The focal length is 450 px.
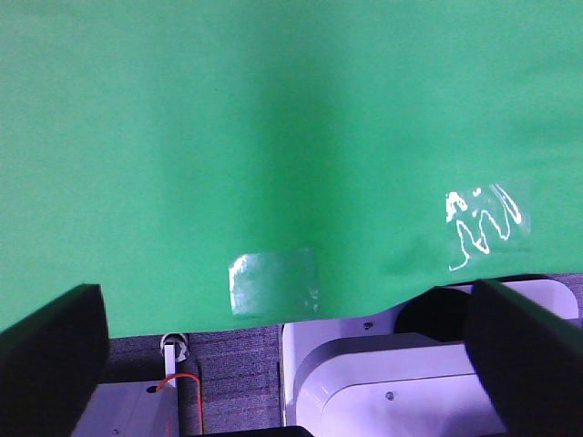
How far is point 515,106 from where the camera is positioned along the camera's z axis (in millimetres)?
309

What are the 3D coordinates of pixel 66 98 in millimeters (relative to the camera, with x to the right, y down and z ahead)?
(-140, -62, 284)

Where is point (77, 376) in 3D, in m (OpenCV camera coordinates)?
(-0.049, 0.041, 0.104)

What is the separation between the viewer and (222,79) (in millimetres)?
290

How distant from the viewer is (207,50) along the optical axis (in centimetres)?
28.6

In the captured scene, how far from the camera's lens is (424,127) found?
30.6 cm

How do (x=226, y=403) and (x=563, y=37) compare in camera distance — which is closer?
(x=563, y=37)

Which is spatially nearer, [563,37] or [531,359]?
[531,359]

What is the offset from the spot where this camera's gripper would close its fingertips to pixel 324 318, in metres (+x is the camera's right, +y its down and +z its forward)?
(0.025, 0.053, 0.200)

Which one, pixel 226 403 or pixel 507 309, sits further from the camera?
pixel 226 403

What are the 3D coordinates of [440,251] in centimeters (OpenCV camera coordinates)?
(10.7, 3.8, 32.0)

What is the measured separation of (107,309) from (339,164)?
0.610 ft

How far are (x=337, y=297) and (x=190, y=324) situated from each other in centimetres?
10.4

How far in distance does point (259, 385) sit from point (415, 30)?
1.016 metres

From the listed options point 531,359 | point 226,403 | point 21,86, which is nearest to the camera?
point 531,359

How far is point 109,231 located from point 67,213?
0.094 feet

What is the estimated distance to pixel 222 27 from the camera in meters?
0.285

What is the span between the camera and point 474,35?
299 millimetres

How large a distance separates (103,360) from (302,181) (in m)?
0.203

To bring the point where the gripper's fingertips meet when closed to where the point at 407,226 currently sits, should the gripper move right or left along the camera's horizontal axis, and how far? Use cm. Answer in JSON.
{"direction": "right", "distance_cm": 8.3}

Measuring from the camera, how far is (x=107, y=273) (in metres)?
0.304

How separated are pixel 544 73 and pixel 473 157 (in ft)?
0.238

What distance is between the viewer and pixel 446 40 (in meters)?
0.298

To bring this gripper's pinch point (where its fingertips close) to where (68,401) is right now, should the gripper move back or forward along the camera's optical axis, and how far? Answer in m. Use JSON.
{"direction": "back", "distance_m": 0.020}

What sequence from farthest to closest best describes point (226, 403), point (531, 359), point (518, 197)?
point (226, 403), point (518, 197), point (531, 359)

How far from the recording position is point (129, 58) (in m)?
0.283

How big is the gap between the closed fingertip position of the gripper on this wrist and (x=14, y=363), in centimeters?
6.3
